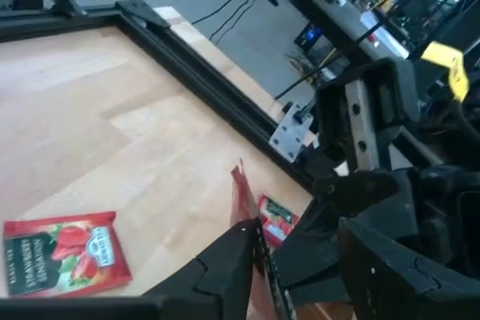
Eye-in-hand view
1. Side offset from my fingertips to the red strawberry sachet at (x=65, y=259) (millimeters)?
159 mm left.
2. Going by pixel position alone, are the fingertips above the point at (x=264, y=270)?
Yes.
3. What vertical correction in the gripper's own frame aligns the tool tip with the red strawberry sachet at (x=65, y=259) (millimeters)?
Move the gripper 82 mm down.
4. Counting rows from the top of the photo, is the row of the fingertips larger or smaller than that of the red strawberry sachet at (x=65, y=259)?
The row number is smaller for the fingertips.
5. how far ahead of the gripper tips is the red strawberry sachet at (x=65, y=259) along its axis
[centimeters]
Something like 9.3 cm.
